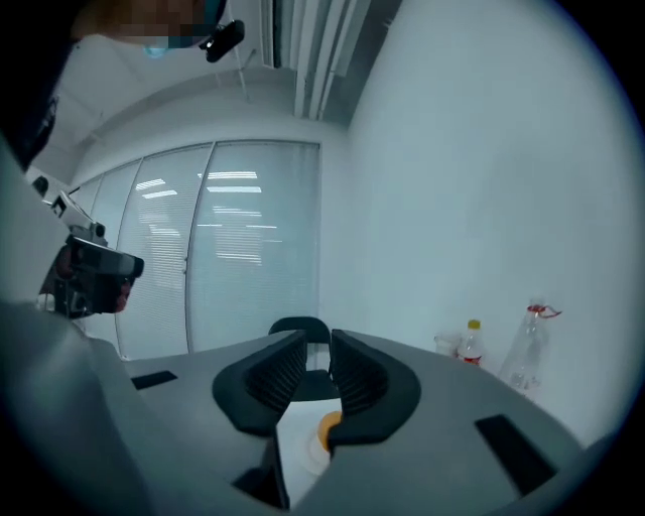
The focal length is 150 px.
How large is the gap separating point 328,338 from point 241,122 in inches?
95.64

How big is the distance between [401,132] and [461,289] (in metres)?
0.801

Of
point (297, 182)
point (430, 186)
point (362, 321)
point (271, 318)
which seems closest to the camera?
point (430, 186)

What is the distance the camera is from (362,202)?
1.139 m

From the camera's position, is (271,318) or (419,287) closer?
(419,287)

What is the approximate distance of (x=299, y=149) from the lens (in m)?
1.391

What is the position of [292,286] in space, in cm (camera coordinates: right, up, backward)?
(-24.1, -25.6, -122.2)

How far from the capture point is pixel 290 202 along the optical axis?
1308 mm

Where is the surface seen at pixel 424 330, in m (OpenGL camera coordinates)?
(0.402, -0.293, -0.496)

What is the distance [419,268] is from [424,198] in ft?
0.960

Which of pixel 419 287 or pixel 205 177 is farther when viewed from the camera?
pixel 205 177

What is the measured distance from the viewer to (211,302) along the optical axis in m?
1.095

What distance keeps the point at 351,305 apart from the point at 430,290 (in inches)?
31.54

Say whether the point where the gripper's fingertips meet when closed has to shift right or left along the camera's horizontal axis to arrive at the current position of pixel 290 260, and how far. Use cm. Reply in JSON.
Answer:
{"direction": "left", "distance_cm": 25.4}

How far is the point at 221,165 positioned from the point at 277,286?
133.9cm

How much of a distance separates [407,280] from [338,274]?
66.5 centimetres

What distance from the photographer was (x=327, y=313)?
1.184m

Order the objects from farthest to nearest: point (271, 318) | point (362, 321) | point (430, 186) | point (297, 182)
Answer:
1. point (297, 182)
2. point (271, 318)
3. point (362, 321)
4. point (430, 186)

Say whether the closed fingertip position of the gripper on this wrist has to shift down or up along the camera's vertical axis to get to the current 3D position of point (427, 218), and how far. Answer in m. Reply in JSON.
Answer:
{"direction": "up", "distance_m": 0.202}

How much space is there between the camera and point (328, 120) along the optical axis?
149.0 centimetres

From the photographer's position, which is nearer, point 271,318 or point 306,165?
point 271,318

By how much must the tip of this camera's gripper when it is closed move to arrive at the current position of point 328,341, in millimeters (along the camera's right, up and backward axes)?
(53, -612, -983)

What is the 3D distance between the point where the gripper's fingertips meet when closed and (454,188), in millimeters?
605

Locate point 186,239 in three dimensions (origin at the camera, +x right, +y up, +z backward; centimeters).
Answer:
(-123.7, 14.8, -112.1)

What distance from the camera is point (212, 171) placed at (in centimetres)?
122.3

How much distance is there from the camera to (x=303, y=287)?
1.236 m

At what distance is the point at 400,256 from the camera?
0.694m
